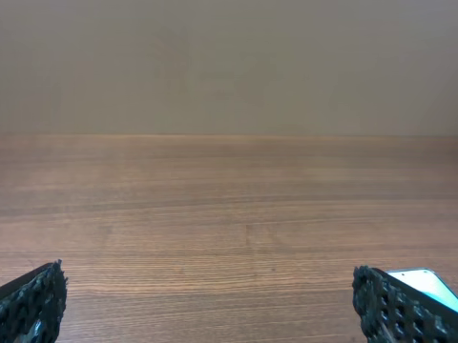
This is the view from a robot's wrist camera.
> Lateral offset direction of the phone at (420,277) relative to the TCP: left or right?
right
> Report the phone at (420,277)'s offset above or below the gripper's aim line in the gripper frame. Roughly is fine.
16 centimetres down
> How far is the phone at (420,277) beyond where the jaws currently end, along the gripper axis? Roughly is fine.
around 16 centimetres
